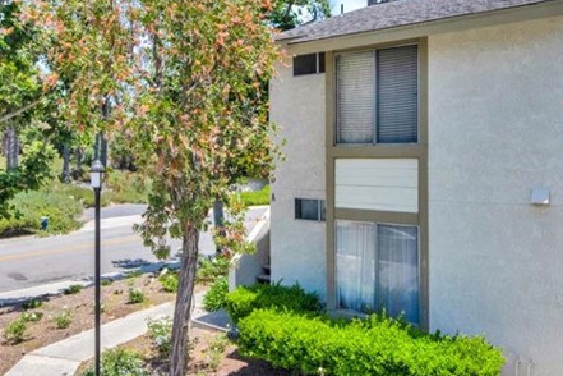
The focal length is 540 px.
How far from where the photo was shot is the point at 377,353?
318 inches

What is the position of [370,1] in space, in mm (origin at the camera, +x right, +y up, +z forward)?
(3892, 8467, 23914)

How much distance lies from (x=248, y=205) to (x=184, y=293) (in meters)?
1.64

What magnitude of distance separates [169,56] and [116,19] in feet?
2.70

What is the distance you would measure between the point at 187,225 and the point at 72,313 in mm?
7518

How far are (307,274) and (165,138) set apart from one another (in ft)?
17.8

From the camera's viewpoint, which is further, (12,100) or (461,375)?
(12,100)

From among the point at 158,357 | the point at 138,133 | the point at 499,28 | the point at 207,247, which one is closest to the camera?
the point at 138,133

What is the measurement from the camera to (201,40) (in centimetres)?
664

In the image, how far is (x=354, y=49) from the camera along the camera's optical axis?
986 centimetres

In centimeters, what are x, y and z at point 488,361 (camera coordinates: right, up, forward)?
(278, -232, 795)

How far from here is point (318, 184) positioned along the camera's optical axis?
1070cm

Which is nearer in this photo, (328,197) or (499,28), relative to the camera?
(499,28)

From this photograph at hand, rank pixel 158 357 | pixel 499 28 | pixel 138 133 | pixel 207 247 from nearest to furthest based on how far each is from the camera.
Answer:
pixel 138 133 < pixel 499 28 < pixel 158 357 < pixel 207 247

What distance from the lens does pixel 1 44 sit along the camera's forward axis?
417 inches

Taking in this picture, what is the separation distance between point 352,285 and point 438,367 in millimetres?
2884

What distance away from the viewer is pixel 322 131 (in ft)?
34.7

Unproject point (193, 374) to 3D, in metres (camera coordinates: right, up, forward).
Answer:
(-1.60, -3.17, 9.57)

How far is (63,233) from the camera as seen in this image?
27803 millimetres

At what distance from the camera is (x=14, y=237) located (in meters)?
26.1

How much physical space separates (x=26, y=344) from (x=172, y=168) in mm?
6994

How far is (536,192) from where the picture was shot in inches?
328

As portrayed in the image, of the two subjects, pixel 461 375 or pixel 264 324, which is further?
pixel 264 324
